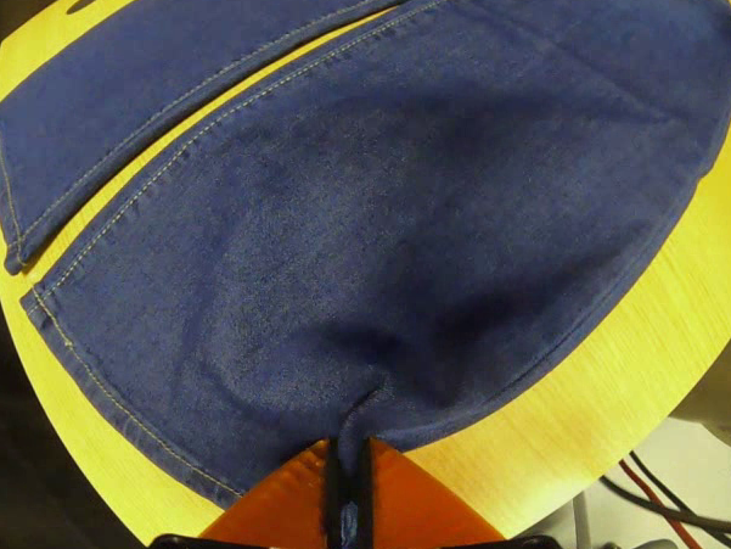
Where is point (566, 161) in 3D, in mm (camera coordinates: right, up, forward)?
(82, 53, 138)

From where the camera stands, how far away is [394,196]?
143 mm

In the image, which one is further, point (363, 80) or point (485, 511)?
point (363, 80)

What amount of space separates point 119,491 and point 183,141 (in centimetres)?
19.2

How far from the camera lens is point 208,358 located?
0.451 ft

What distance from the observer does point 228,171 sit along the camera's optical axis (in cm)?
15.0

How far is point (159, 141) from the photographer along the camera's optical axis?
0.167 metres

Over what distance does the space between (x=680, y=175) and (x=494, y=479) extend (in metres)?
0.173

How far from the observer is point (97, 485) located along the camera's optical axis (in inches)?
5.27

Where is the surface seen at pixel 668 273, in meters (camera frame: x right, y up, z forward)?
(0.133, 0.003, 0.133)

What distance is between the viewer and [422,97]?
0.150 meters

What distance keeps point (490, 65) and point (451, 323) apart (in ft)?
0.441

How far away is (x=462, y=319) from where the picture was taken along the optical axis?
0.136 meters

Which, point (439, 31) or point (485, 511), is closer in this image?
point (485, 511)

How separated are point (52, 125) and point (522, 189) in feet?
0.905

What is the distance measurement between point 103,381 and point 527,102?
0.232 meters

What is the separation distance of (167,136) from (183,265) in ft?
0.271

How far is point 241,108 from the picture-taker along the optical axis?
15.4 centimetres

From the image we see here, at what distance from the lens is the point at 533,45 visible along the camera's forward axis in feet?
0.495

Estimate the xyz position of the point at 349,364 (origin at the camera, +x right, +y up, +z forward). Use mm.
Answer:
(-6, -36, 135)
